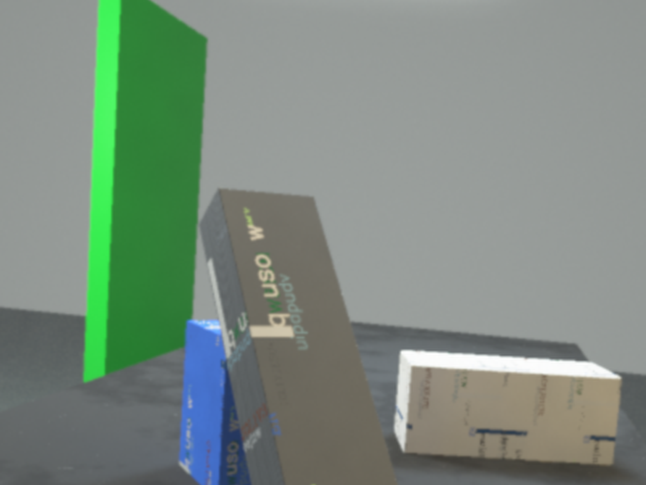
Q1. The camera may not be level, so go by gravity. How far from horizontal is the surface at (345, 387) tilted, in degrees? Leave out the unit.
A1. 53

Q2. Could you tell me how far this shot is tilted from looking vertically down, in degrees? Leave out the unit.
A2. 89

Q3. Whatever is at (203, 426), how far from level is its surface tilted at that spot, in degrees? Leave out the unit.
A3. 90

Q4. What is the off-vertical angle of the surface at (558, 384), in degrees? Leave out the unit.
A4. 0

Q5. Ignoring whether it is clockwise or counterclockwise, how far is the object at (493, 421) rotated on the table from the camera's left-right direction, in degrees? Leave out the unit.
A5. 1

